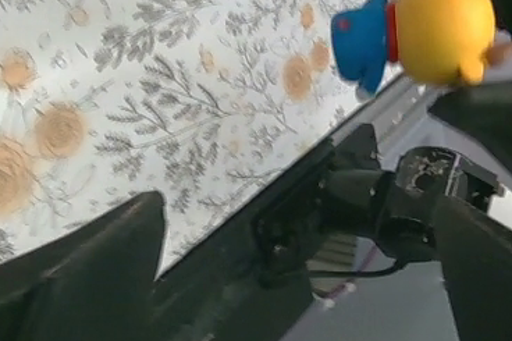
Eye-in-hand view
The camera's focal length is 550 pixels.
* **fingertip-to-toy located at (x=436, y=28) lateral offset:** Right by 0.033 m
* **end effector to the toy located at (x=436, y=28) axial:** 0.024 m
